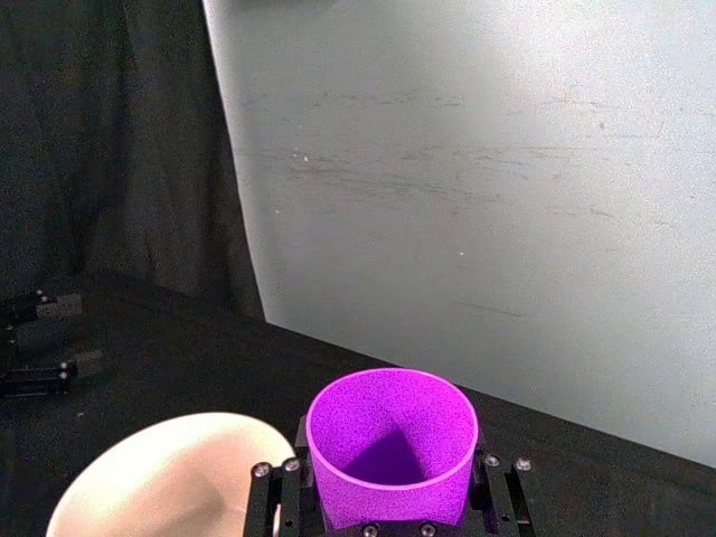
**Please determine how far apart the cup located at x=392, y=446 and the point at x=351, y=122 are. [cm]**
67.9 cm

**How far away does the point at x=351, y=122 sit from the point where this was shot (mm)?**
762 mm, roughly.

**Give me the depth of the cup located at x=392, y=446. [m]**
That's 0.163 m.

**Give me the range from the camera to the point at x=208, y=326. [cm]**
Estimated at 59.2 cm.

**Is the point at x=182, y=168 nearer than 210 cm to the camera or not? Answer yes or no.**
Yes

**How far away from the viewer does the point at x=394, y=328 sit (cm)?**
Around 85.3 cm.

